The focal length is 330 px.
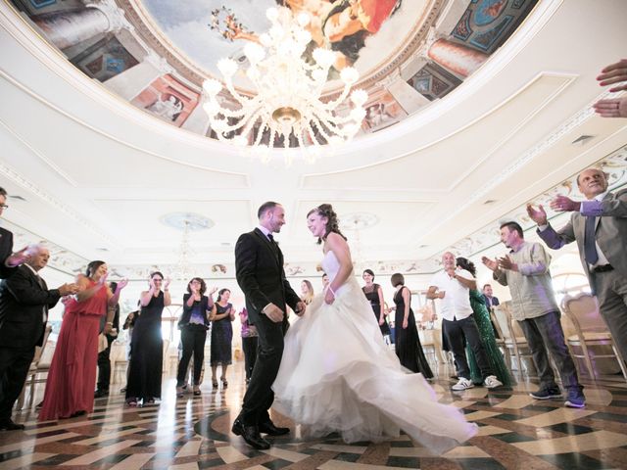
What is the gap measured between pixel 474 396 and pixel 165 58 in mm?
6530

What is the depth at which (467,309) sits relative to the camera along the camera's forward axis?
13.2ft

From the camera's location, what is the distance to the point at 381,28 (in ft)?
17.5

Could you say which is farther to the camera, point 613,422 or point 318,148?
point 318,148

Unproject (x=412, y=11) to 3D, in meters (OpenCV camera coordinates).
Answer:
(1.51, -3.40, 5.00)

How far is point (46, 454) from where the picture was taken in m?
1.85

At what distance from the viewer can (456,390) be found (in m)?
3.73

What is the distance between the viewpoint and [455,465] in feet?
4.64

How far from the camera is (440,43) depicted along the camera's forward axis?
5297 millimetres

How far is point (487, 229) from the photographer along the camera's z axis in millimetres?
10922

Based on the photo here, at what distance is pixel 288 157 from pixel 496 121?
3.96 meters

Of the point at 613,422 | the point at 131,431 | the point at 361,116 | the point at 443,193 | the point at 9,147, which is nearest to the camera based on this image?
the point at 613,422

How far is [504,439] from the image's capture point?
5.77ft

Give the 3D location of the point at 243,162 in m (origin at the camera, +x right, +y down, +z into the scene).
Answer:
(-1.52, -1.58, 7.14)

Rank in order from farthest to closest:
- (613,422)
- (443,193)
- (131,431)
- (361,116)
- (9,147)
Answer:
(443,193)
(9,147)
(361,116)
(131,431)
(613,422)

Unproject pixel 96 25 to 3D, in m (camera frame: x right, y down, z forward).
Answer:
(-3.09, -2.98, 4.68)

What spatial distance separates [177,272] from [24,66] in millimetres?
9511

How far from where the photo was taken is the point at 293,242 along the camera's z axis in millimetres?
12195

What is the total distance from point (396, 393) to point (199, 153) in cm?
626

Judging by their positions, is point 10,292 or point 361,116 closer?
point 10,292

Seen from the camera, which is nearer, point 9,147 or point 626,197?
point 626,197

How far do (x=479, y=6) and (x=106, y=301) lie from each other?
243 inches

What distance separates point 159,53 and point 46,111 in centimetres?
206
